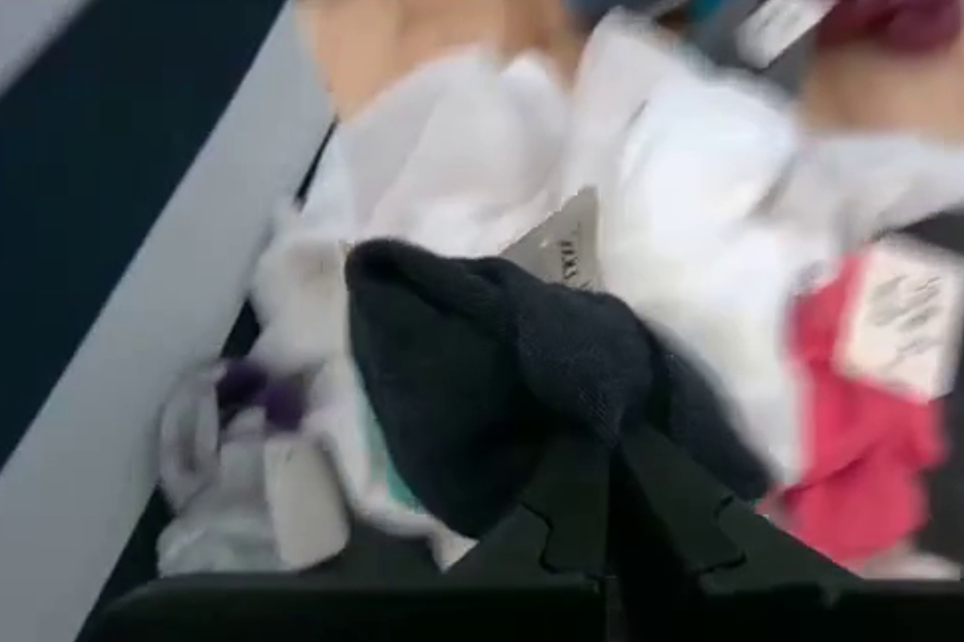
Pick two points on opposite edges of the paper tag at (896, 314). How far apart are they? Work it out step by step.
Actual span: about 3.7 cm
Opposite edges: (851, 301), (960, 333)
Apparent span = sqrt((960 - 851)^2 + (333 - 301)^2) = 114 px
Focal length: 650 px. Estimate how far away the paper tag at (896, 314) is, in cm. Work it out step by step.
Depth = focal length * actual span / apparent span = 650 * 3.7 / 114 = 21.1 cm
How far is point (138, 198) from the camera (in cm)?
21.7
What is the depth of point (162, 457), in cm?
24.1
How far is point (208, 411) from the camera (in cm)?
23.7
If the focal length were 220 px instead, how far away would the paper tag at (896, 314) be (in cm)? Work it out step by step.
Depth = focal length * actual span / apparent span = 220 * 3.7 / 114 = 7.1 cm
